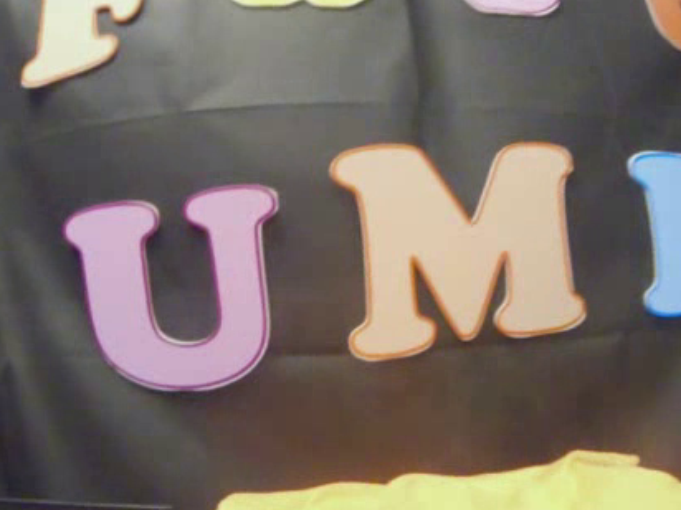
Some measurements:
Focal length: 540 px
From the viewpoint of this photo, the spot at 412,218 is 0.678 m away.
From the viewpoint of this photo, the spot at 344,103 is 0.711 m away.
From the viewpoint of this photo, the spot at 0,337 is 0.694 m away.
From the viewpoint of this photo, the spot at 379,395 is 0.683 m away.
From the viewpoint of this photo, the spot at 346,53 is 0.726 m away.
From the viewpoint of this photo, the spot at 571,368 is 0.695 m away.
